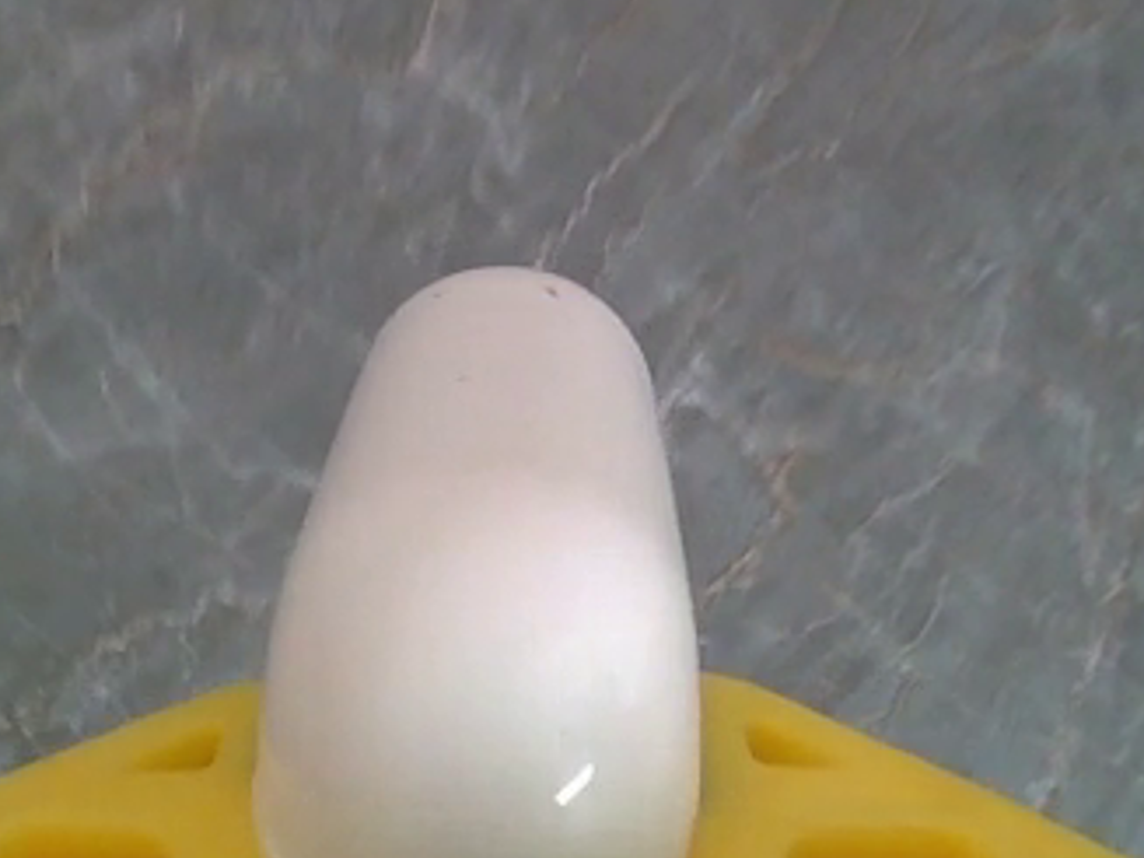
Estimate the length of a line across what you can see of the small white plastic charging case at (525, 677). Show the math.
Actual span ≈ 2.1 cm
Endpoints: (267, 677), (697, 677)
Span in pixels = 697 - 267 = 430 px
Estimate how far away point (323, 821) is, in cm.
6.0
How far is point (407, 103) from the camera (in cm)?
23.9
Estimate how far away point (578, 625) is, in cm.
6.3
